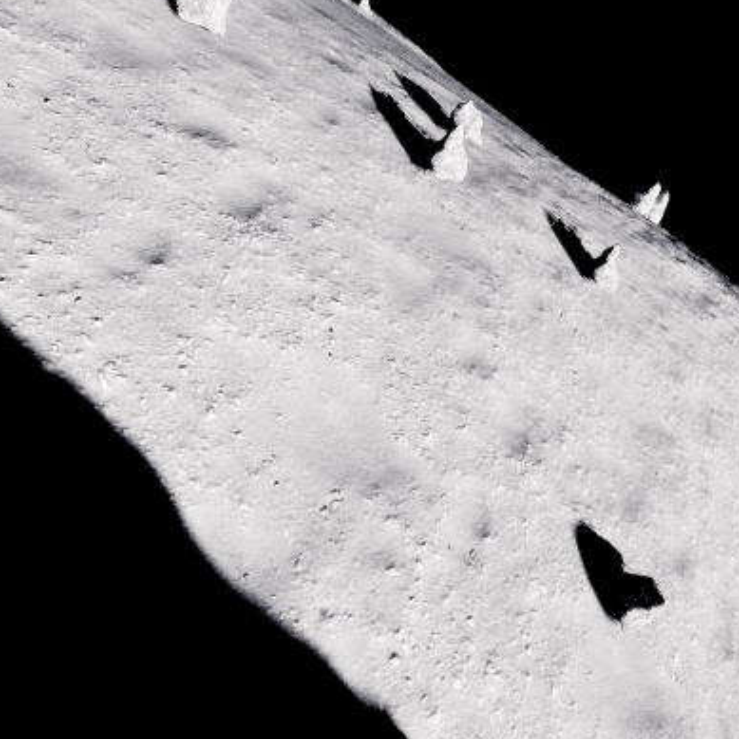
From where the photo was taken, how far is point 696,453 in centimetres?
1020

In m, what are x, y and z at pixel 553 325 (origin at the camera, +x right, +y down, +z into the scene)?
(2.83, -0.65, 9.31)

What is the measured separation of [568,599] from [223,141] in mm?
6390

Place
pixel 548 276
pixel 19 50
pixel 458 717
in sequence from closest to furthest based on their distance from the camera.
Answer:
pixel 458 717
pixel 19 50
pixel 548 276

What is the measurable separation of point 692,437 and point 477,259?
5085mm

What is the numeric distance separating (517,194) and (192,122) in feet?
21.8

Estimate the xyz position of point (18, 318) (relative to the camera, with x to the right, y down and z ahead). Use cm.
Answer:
(-256, -36, 452)

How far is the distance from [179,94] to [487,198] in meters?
5.43

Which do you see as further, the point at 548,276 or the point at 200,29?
the point at 548,276

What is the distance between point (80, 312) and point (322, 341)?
7.39 feet

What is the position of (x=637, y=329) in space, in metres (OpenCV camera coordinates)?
(5.05, -0.73, 11.39)

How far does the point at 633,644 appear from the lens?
6693 mm

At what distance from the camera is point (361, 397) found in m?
6.12

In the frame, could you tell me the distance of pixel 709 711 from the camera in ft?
22.7

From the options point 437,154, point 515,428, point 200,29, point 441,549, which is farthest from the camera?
point 437,154

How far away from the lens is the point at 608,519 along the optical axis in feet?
24.9

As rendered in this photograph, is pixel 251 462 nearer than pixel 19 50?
Yes

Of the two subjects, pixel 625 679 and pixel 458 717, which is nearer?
pixel 458 717

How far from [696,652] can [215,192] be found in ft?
25.9

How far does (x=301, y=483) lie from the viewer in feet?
17.0

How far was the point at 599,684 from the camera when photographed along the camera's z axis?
6.04m

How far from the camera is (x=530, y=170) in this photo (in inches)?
524

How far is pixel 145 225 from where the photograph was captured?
5.73 meters
